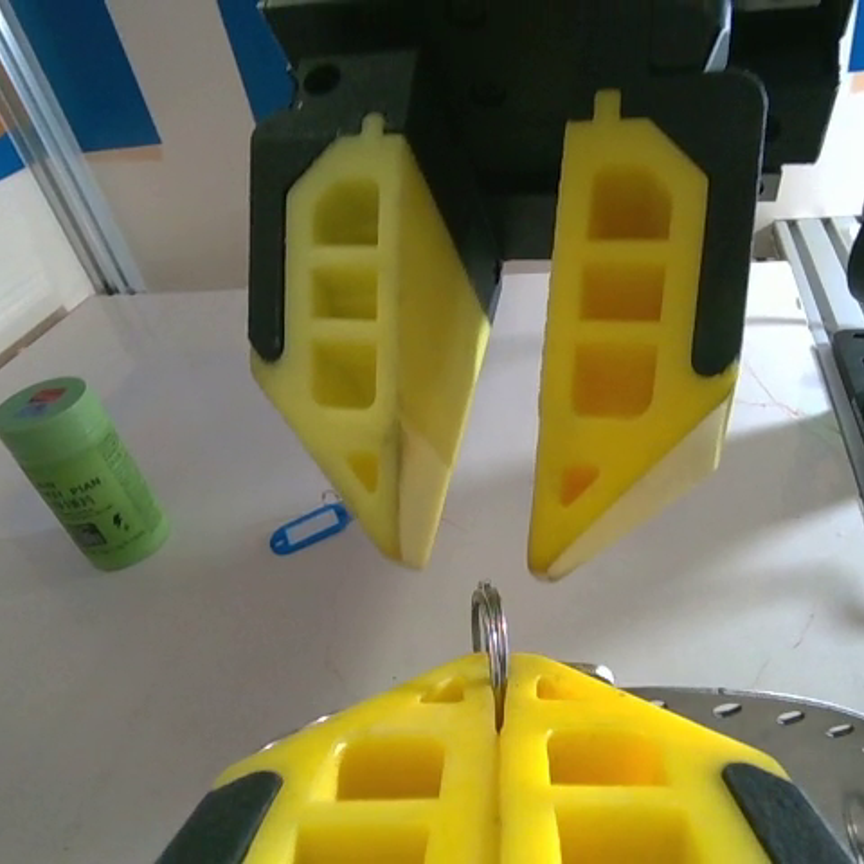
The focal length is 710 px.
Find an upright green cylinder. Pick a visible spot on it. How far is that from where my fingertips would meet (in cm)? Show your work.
Where the fingertips would meet: at (502, 694), depth ≈ 9.4 cm
Upright green cylinder: at (81, 472), depth ≈ 37.6 cm
Ahead = object depth − fingertip depth = 37.6 − 9.4 = 28.2 cm
Right of the fingertips ≈ -22.0 cm
Down from the fingertips ≈ -1.3 cm
Straight-line distance = √(ahead² + right² + down²) = √(28.2² + (-22.0)² + (-1.3)²) = 35.8 cm
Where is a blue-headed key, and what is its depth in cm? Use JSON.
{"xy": [306, 530], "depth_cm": 41.7}
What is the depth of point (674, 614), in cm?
33.7
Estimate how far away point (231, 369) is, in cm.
58.8
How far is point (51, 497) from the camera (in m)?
0.383
